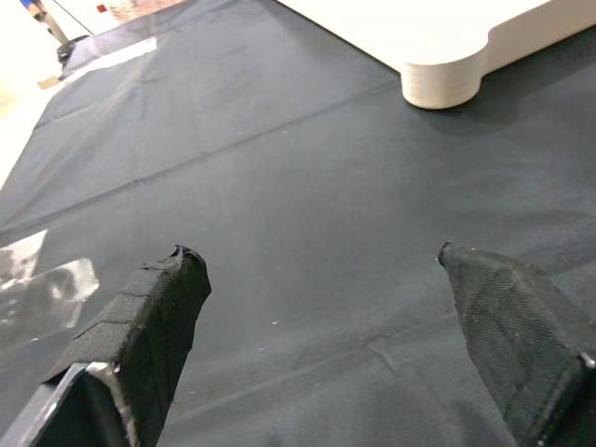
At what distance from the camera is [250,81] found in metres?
0.387

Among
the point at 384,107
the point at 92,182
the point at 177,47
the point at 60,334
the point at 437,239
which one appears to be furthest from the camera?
the point at 177,47

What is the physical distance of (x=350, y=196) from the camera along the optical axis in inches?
9.15

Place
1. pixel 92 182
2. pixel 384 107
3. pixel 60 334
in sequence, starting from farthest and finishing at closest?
pixel 92 182 > pixel 384 107 > pixel 60 334

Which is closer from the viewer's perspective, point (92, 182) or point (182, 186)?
point (182, 186)

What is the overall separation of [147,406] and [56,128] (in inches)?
19.30

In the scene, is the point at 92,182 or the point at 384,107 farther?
the point at 92,182

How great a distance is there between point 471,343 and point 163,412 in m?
0.070

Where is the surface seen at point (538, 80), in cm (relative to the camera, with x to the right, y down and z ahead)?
(16.2, -9.8, 25.4)

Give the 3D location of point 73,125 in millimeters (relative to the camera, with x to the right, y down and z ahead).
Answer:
(-268, -118, 445)

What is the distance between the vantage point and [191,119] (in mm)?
367

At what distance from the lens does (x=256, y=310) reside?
0.195 m

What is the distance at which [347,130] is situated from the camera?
280mm

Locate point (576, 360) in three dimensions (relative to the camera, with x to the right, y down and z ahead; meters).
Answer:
(0.044, 0.021, 0.060)

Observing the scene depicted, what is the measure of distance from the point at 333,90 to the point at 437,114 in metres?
0.101

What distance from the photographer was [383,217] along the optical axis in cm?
21.3

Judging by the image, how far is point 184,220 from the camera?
0.868 feet

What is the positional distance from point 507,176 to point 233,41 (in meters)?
0.399

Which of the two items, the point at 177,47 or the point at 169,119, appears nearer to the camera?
the point at 169,119

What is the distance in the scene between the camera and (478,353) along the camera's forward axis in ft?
0.280

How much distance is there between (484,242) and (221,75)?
342mm

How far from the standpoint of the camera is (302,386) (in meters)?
0.162

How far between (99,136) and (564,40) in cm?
43.1
